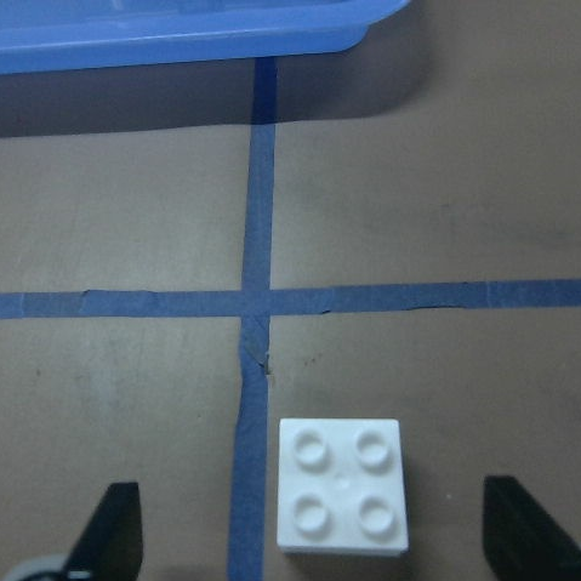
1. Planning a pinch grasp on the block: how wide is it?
0.031 metres
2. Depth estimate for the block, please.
0.143 metres
